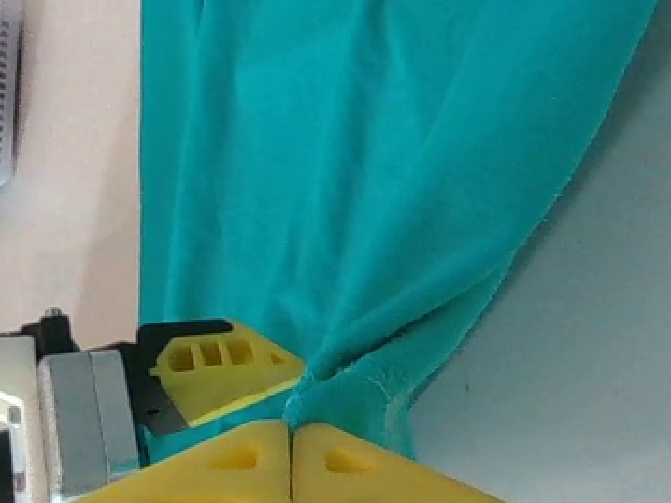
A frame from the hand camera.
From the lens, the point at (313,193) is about 37cm away.
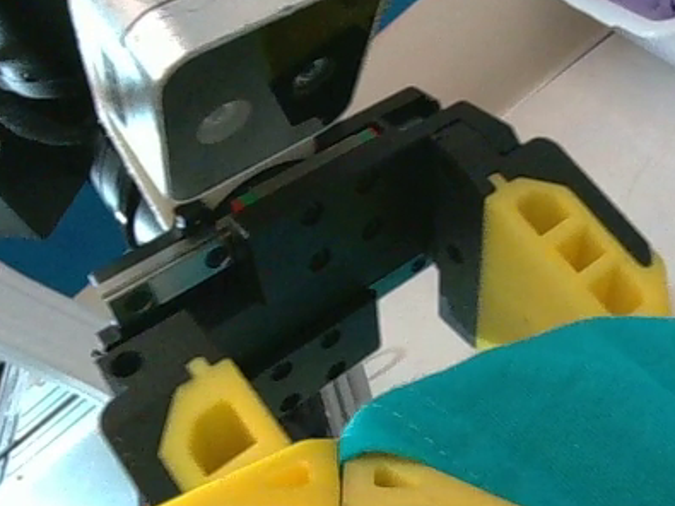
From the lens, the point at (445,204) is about 17cm away.
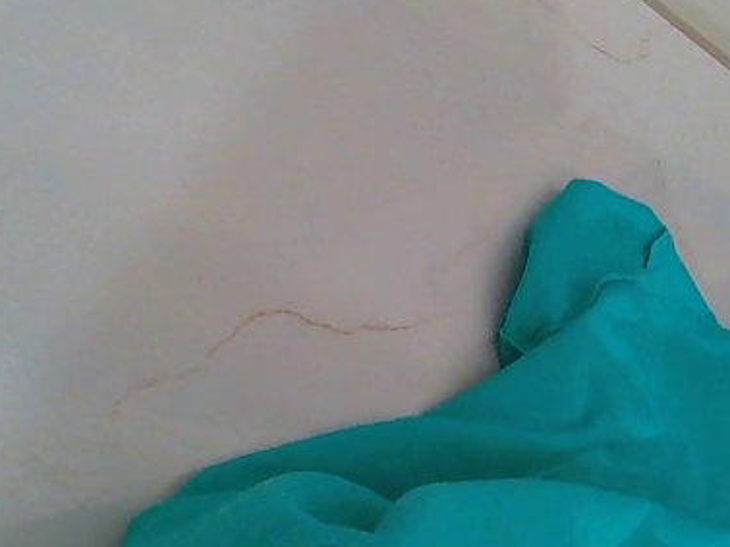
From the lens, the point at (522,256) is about 36cm away.
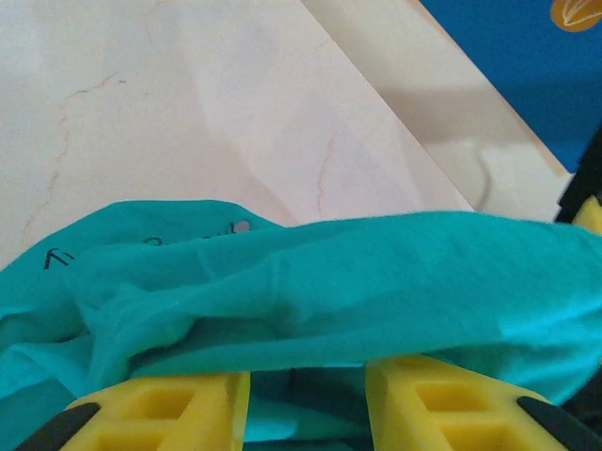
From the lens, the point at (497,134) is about 60cm away.
